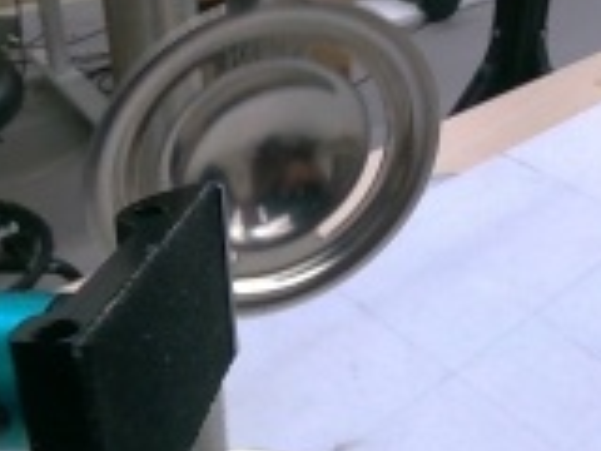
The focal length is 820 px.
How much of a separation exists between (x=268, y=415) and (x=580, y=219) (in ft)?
0.867

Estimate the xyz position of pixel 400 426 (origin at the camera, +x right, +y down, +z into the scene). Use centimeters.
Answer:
(5.0, 9.8, 39.9)

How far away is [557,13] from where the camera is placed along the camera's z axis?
2.738 metres

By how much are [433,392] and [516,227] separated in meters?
0.164

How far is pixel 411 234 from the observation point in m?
0.530

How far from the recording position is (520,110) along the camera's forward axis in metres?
0.697

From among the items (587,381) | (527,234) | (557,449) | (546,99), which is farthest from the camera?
(546,99)

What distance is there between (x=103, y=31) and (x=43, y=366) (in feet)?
8.451

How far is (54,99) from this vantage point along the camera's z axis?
2.151 metres

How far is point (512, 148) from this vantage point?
0.626m

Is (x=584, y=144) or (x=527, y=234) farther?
(x=584, y=144)

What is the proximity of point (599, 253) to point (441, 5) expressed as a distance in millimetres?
2266

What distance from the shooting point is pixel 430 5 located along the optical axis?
8.637ft

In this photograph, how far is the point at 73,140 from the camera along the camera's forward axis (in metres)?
1.986

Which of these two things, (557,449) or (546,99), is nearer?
(557,449)

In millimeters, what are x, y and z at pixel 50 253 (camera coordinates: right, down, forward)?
(-416, 46, 1477)

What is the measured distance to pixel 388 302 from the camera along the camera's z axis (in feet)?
1.556
